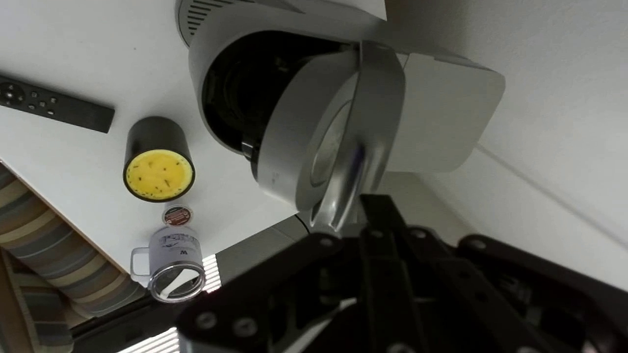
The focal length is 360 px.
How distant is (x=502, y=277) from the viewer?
11.0cm

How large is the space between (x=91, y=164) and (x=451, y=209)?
2.994 ft

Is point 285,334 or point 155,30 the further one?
point 155,30

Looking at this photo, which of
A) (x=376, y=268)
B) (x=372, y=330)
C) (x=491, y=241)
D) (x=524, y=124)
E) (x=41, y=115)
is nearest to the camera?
(x=372, y=330)

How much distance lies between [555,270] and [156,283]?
60.8cm

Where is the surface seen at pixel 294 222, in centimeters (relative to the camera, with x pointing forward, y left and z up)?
(121.6, 6.6, -15.1)

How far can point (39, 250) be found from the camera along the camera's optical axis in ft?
2.134

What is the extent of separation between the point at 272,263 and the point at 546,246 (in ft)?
2.830

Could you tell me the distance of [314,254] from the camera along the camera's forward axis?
114 mm

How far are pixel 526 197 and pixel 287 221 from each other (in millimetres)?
708

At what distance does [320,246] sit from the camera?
117 millimetres

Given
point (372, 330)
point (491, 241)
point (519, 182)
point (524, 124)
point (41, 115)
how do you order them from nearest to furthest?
1. point (372, 330)
2. point (491, 241)
3. point (41, 115)
4. point (524, 124)
5. point (519, 182)

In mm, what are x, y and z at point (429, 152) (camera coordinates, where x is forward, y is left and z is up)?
(361, -115, 25)

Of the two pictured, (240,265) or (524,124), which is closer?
(524,124)

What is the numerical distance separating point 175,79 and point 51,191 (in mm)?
259

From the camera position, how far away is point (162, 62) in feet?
1.655

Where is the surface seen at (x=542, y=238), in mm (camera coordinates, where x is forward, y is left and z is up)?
(784, -497, -132)

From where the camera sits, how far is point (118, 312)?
1.041m

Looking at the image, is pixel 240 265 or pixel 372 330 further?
pixel 240 265

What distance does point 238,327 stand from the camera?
0.086 m

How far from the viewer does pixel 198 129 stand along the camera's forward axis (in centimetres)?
57.8

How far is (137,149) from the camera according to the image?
47.8 cm

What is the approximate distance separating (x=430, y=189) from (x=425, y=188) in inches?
0.79
